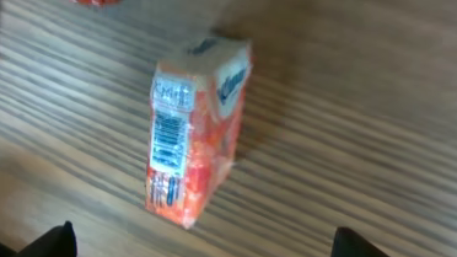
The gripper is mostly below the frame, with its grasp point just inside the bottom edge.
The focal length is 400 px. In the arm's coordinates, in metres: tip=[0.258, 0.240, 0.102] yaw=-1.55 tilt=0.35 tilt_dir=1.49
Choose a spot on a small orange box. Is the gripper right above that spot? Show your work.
Small orange box: at (197, 96)
Going straight down, the gripper lands at: (282, 89)
Offset right in the image ≈ -0.024 m
Offset up in the image ≈ 0.013 m
Image right, in the arm's axes = (cos(yaw), sin(yaw)) = (cos(-1.55), sin(-1.55)) = (0.021, -1.000)
Image up, in the arm's axes = (-sin(yaw), cos(yaw)) = (1.000, 0.021)
Move = offset right × image right + offset up × image up = -0.024 × (0.021, -1.000) + 0.013 × (1.000, 0.021) = (0.012, 0.024) m
Target = tip + move = (0.258, 0.240) + (0.012, 0.024) = (0.270, 0.264) m
Distance to move = √(0.012² + 0.024²) = 0.027 m
Lined up (within 0.02 m)? 0.027 ≥ 0.02, so no
